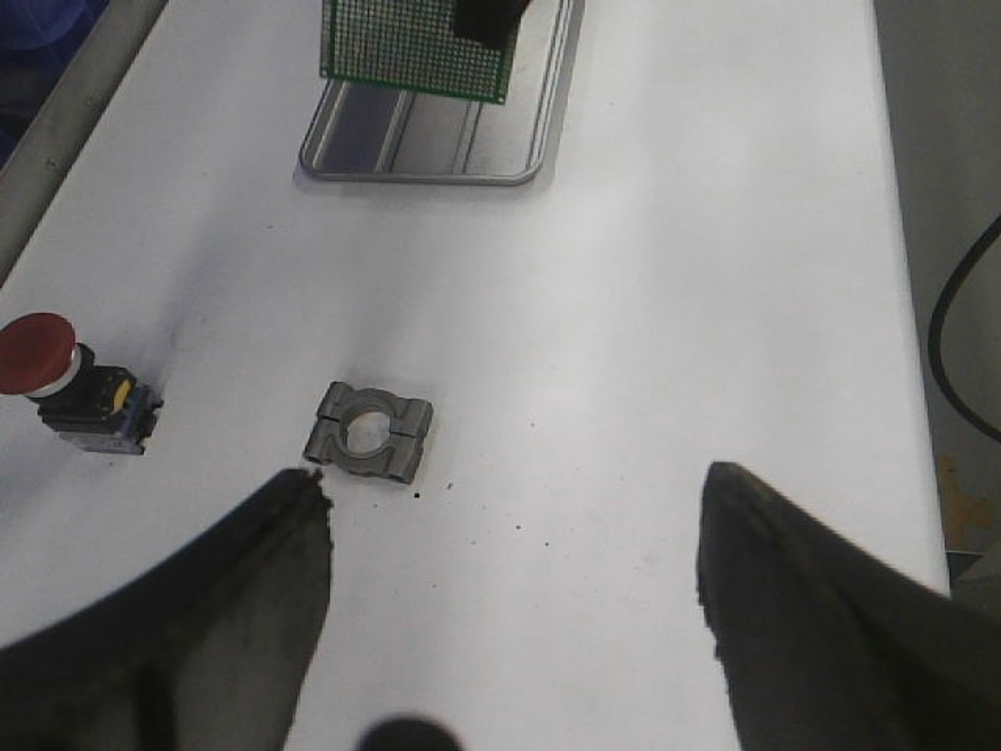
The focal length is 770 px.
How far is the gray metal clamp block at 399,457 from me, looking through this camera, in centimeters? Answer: Estimated at 34.0 centimeters.
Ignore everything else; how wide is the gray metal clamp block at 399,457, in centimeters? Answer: My estimate is 5.2 centimeters.
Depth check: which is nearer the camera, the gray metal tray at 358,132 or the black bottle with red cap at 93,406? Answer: the black bottle with red cap
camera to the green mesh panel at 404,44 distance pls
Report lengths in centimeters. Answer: I'd estimate 32.2 centimeters.
